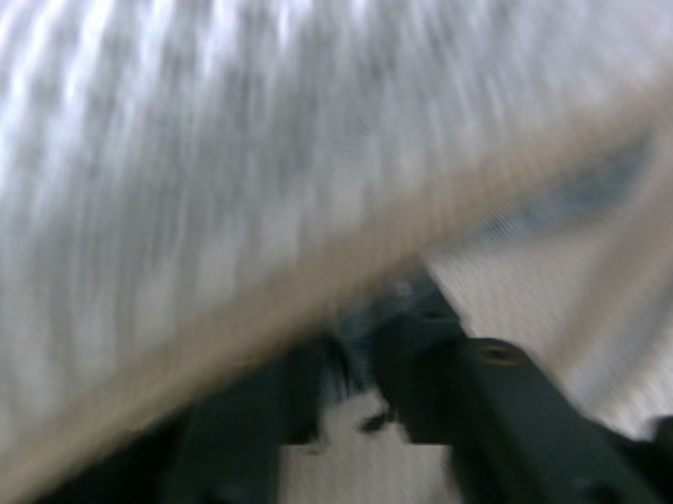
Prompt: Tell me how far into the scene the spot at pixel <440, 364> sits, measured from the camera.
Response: 3.1 in

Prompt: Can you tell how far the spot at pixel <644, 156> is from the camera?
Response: 5.9 in

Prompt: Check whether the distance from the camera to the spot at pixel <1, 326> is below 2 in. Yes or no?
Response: no

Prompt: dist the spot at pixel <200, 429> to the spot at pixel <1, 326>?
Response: 2.1 in

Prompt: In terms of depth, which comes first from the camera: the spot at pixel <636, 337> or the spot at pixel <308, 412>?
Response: the spot at pixel <308, 412>

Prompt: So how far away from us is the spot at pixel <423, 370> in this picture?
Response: 3.1 in

